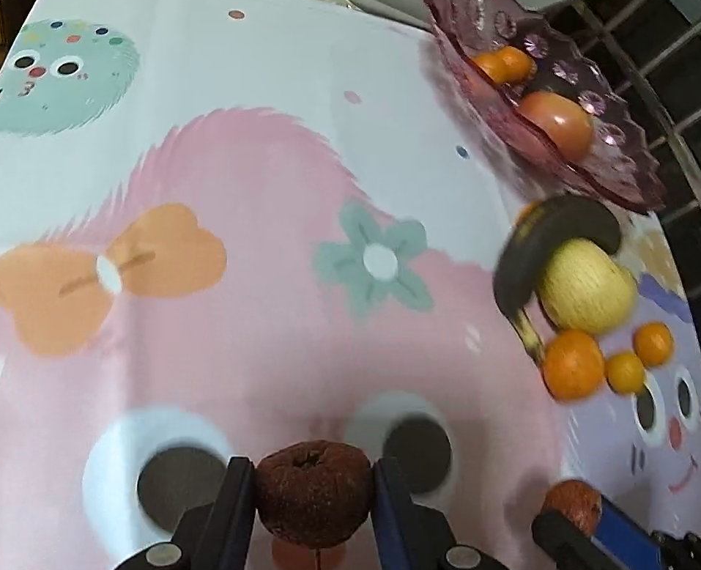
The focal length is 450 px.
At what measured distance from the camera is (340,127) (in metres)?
0.28

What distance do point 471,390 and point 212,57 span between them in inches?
10.36

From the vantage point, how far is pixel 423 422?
8.62 inches

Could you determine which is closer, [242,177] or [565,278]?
[242,177]

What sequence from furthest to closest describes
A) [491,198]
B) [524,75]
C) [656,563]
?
[524,75], [491,198], [656,563]

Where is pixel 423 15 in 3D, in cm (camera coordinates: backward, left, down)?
(-37.4, -7.4, -26.0)

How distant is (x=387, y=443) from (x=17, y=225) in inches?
8.22

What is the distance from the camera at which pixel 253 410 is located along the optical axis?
7.32 inches

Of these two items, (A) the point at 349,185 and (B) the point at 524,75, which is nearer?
(A) the point at 349,185

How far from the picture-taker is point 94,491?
0.471ft

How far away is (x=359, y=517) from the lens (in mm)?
108

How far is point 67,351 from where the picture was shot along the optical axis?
162mm

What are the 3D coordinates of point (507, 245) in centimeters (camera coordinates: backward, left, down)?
(-26.5, -9.6, -2.6)

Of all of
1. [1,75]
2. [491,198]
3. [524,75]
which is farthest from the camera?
[524,75]

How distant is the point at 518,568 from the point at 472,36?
44.3 centimetres

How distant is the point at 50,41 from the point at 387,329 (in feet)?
0.94

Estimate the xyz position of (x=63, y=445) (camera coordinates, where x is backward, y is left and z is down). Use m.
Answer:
(-0.146, 0.115, 0.061)

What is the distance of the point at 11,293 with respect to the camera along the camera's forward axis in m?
0.16

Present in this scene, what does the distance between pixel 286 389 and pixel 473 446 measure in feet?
0.35

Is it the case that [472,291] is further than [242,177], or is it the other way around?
[472,291]

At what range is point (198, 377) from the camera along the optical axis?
0.596 feet

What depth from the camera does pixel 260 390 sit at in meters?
0.19

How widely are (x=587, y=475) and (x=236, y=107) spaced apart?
1.072 feet
